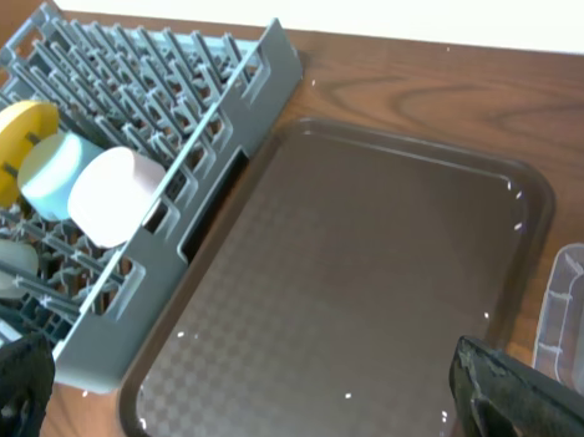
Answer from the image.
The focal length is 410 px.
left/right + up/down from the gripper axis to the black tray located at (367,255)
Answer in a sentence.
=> You'd move 4.7 inches to the right and 5.0 inches down.
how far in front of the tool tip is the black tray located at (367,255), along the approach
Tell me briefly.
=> 11.2 inches from the fingertips.
